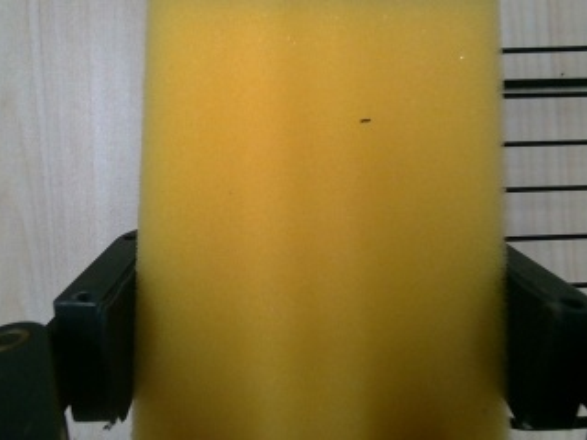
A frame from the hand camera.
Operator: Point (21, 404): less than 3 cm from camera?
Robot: No
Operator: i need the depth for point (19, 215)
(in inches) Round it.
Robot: 6 in
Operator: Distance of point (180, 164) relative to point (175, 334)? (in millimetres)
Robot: 27 mm
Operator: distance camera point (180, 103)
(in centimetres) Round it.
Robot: 6 cm
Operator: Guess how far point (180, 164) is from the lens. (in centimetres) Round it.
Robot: 6 cm
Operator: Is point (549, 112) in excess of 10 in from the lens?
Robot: No
